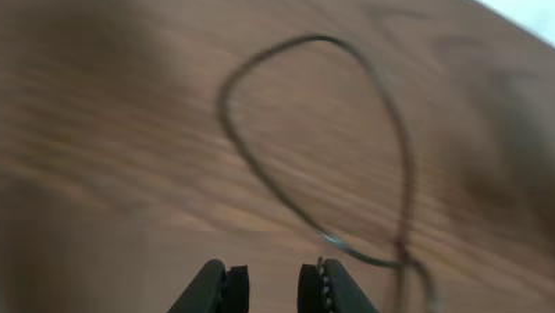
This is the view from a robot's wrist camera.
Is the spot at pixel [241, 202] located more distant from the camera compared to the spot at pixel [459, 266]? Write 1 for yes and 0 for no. 0
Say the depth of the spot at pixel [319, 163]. 15.0 inches
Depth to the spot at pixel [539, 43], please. 24.3 inches
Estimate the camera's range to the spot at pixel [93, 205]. 11.2 inches
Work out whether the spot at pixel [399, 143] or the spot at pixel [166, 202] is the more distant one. the spot at pixel [399, 143]
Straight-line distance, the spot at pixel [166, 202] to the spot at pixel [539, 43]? 22.4 inches
